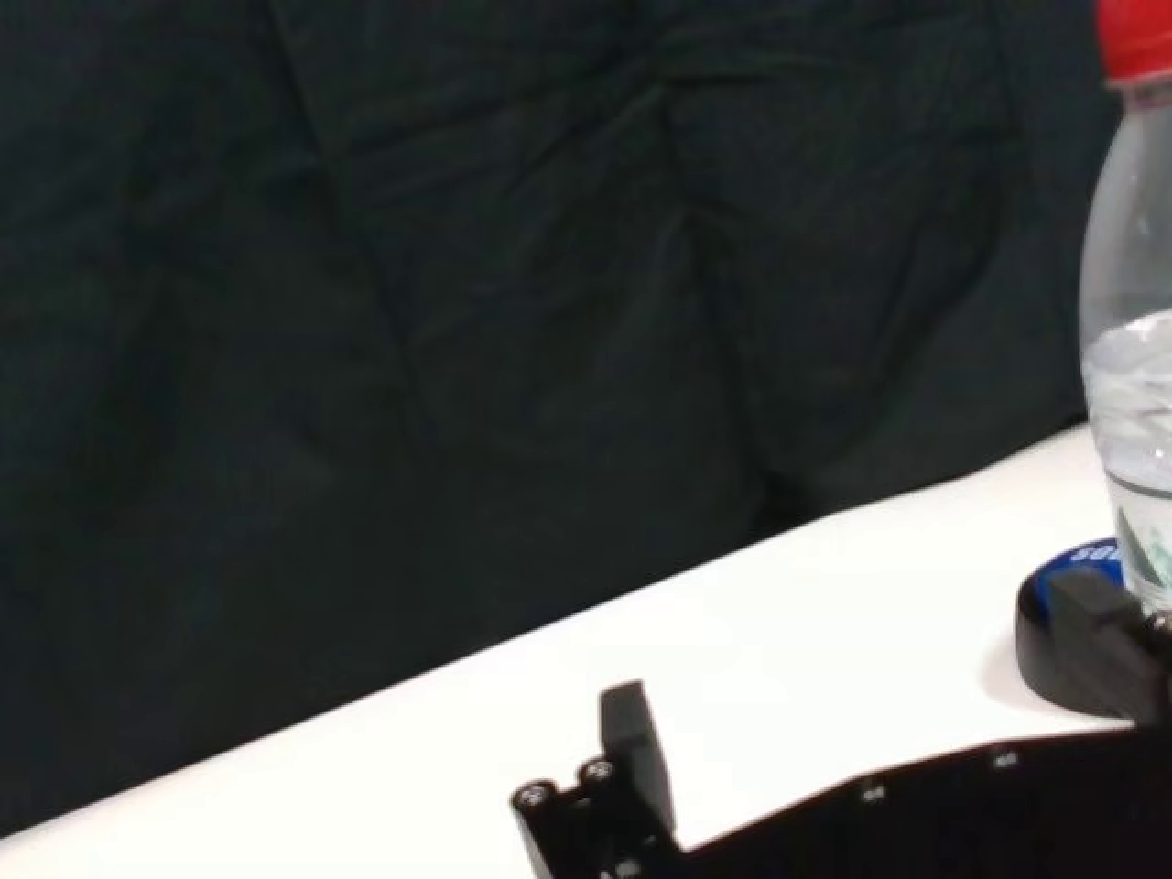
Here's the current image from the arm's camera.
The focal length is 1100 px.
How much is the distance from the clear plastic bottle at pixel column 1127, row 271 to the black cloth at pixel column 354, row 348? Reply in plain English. I get 37.5 centimetres.
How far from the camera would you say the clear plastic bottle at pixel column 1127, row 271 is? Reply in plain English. Roughly 22.3 centimetres.
